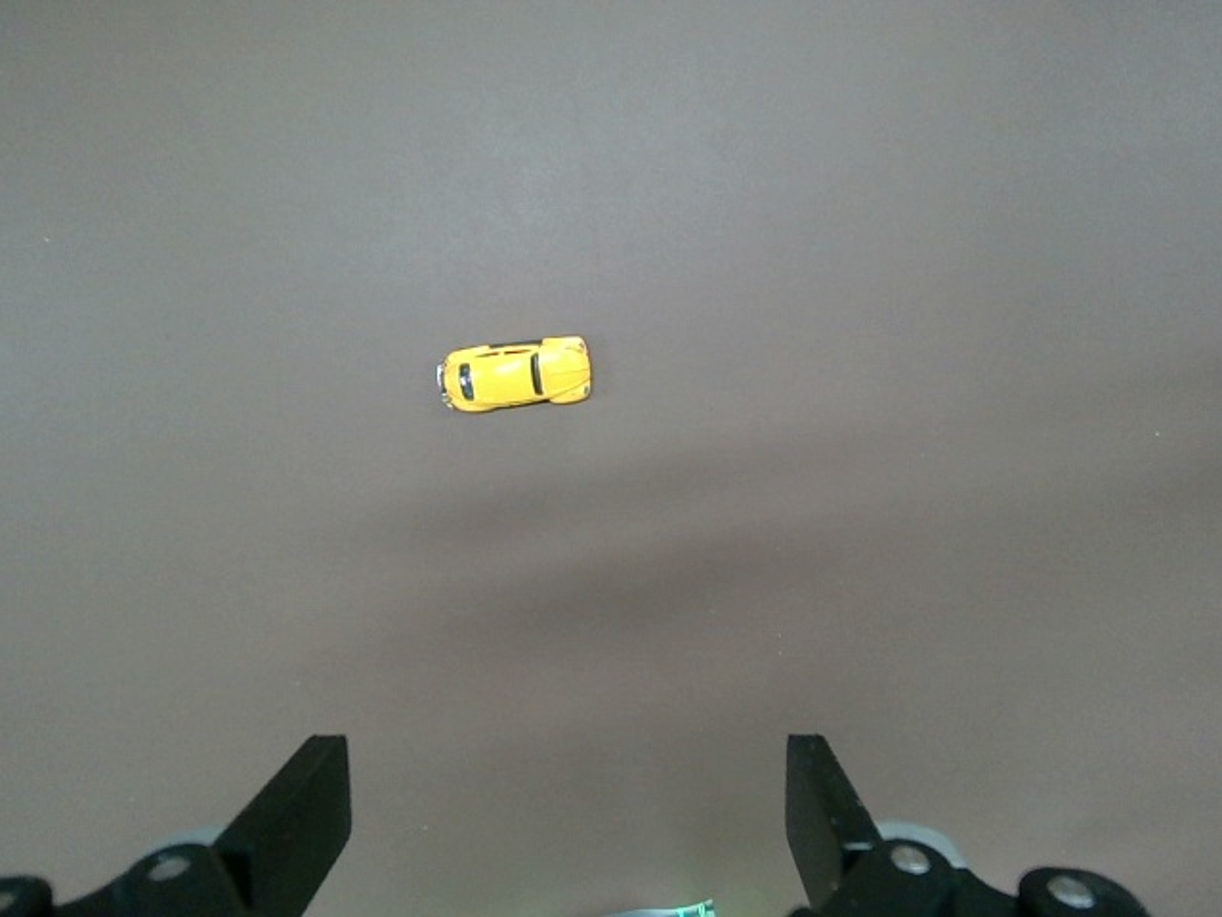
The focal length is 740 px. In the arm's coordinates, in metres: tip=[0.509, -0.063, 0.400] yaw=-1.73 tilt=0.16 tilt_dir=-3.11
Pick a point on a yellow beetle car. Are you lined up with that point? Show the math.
Yellow beetle car: pixel (485, 377)
Going straight down, the gripper lands at: (587, 419)
Gap right in the picture ~ -0.070 m
Gap up in the picture ~ 0.036 m
Picture right, in the arm's axes = (cos(yaw), sin(yaw)) = (cos(-1.73), sin(-1.73)) = (-0.159, -0.987)
Picture up, in the arm's axes = (-sin(yaw), cos(yaw)) = (0.987, -0.159)
Move = gap right * picture right + gap up * picture up = -0.070 * (-0.159, -0.987) + 0.036 * (0.987, -0.159) = (0.047, 0.063) m
Goal = tip + move = (0.509, -0.063) + (0.047, 0.063) = (0.556, 0.000) m
Distance to move = sqrt(0.047**2 + 0.063**2) = 0.079 m
Lined up (within 0.02 m)? 0.079 >= 0.02, so no
